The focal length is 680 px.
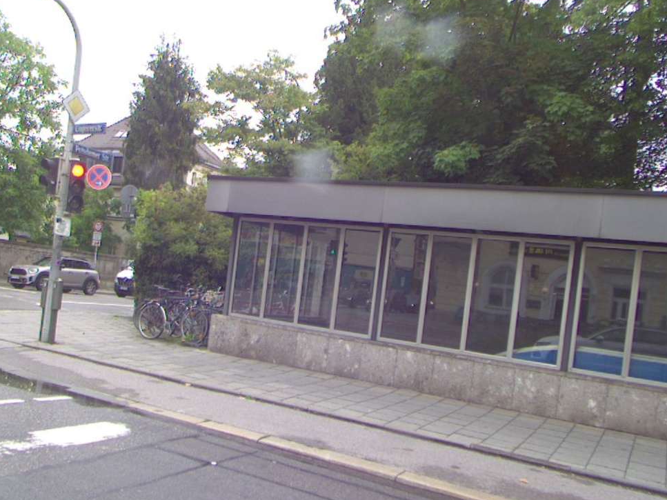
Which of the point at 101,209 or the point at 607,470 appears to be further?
the point at 101,209

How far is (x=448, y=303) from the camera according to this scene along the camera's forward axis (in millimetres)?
14533

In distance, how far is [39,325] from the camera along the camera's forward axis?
533 inches

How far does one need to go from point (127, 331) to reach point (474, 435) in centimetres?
871

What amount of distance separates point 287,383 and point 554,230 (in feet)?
13.7

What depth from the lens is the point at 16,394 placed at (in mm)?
31248

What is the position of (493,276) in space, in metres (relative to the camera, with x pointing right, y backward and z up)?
(3.21, -14.21, -0.55)

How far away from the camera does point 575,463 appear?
7.25 meters

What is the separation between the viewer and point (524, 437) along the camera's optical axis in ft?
27.0

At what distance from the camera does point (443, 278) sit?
14.7 m

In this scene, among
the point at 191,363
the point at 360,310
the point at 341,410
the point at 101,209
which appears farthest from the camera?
the point at 101,209

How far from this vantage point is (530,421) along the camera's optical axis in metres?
9.22

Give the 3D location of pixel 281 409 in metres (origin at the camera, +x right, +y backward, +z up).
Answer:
(-0.65, -8.23, -1.88)

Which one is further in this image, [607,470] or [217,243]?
[217,243]

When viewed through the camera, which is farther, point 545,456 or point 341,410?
point 341,410

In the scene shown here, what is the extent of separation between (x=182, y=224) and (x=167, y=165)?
102 feet

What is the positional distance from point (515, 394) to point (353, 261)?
6248 mm

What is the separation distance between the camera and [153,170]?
47.2 m

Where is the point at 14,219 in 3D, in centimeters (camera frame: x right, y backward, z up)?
(-1550, -3178, 144)

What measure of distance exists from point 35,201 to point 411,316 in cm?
2447

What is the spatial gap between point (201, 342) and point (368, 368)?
3459 millimetres

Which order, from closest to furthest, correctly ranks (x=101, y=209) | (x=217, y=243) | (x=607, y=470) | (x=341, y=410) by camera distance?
(x=607, y=470)
(x=341, y=410)
(x=217, y=243)
(x=101, y=209)

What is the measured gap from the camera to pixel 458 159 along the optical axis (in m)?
11.9
